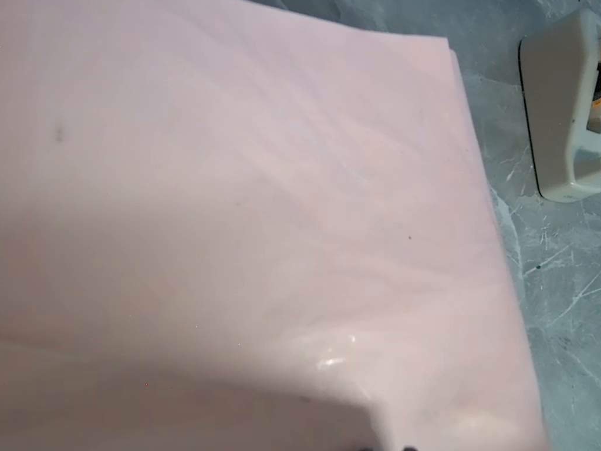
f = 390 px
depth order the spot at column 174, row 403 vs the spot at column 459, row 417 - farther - The spot at column 459, row 417.
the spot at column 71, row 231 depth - 80 mm.
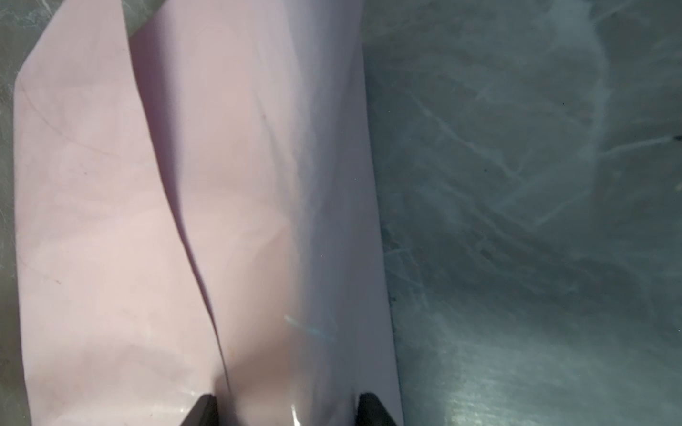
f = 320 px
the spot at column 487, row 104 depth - 131 mm.
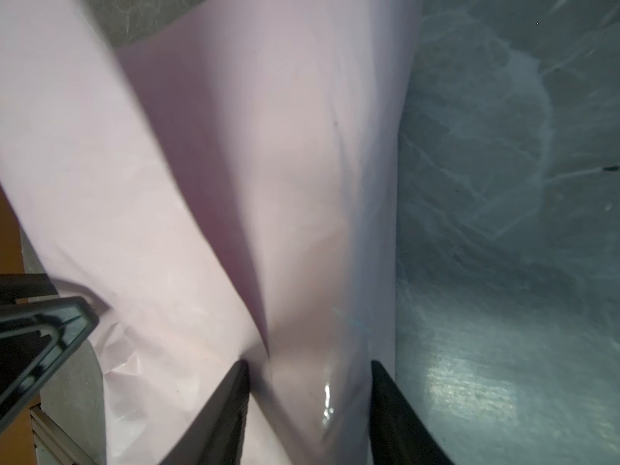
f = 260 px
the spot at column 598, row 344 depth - 104 mm.
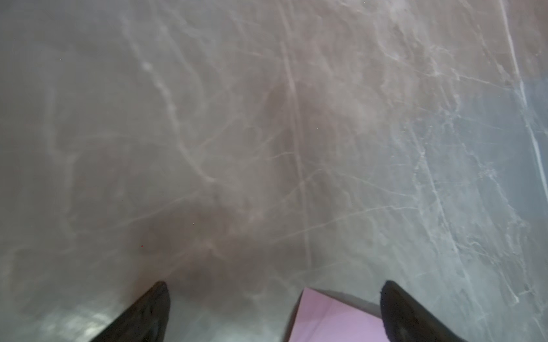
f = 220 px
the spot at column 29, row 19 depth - 94 mm.
